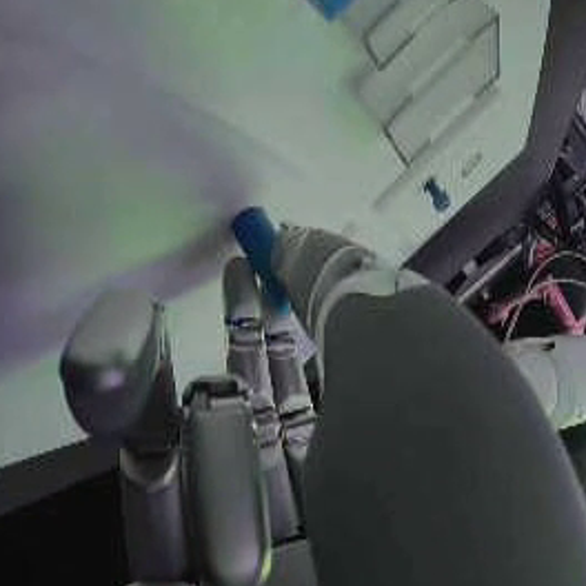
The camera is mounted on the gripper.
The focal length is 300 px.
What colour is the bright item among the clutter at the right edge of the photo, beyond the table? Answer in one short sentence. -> It is pinkish red.
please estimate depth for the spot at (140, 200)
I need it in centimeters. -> 10.7 centimeters
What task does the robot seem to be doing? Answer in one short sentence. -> The robot hand seems to be picking up or moving a small blue cylinder over a pale tabletop.
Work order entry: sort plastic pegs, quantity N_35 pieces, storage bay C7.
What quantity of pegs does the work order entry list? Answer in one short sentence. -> The work order lists N_35 pieces.
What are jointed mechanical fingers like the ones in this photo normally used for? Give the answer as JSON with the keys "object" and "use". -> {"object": "jointed mechanical fingers", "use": "gripping and handling objects"}
